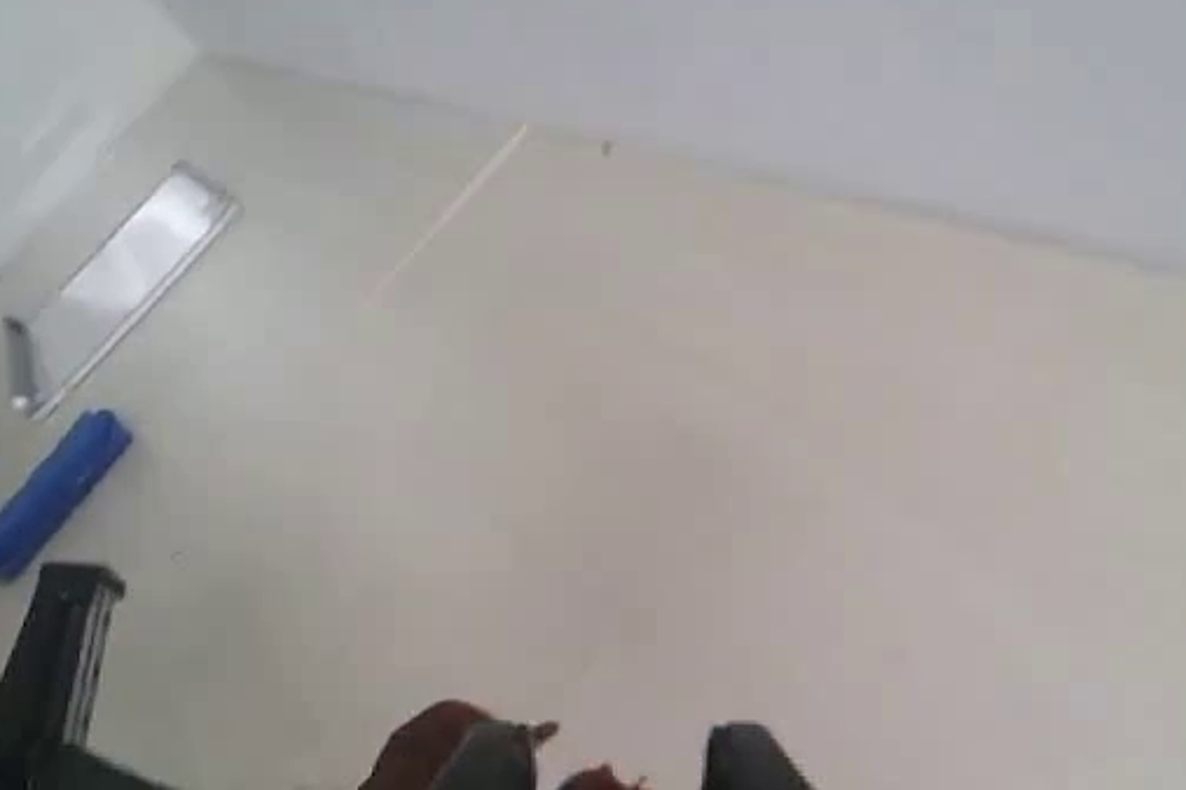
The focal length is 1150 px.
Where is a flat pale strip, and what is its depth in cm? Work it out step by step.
Location: (118, 288)
Edges: (12, 385), (211, 187)
Span in the image = √((211 − 12)² + (385 − 187)²) = 281 px
Real span ≈ 28.9 cm
Distance from the camera = focal length × real span ÷ span in the image = 1150 × 28.9 ÷ 281 = 118.3 cm
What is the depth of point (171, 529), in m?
0.766
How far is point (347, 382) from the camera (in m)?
0.741
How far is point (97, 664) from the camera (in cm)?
33.2
